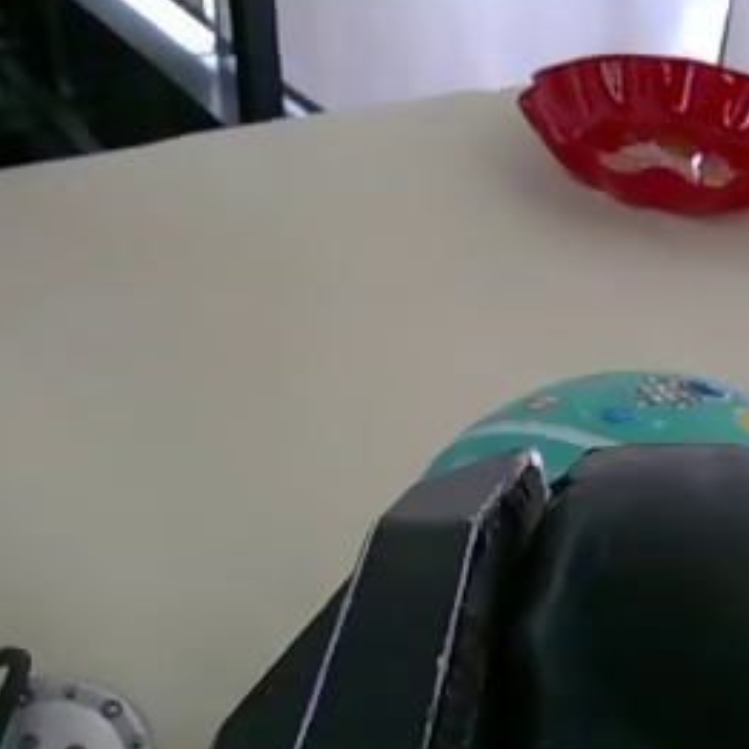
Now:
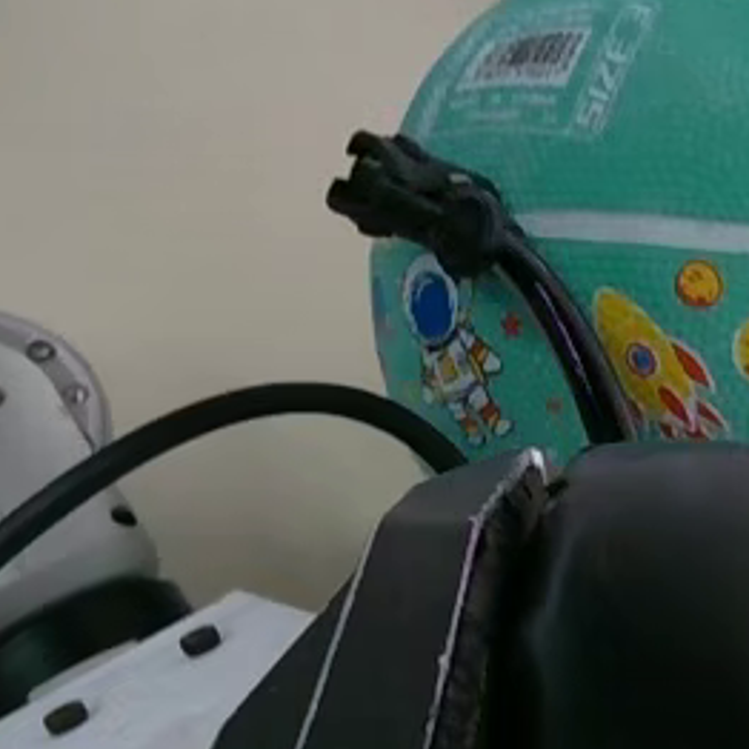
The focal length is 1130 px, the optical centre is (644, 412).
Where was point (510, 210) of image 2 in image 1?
hidden
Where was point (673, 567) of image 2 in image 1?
on the gripper
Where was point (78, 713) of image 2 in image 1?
out of view
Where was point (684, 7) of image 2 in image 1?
hidden
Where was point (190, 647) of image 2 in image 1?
out of view
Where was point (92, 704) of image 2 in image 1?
out of view
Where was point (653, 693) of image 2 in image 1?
on the gripper
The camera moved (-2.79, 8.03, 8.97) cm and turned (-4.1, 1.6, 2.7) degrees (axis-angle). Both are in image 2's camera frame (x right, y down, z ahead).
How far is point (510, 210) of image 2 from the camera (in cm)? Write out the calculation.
Match in image 1: hidden, so can't triangulate
Estimated depth ≈ 21.9 cm
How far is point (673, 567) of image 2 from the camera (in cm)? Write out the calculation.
Match in image 1: it moves with the camera, so can't triangulate
Estimated depth ≈ 7.4 cm
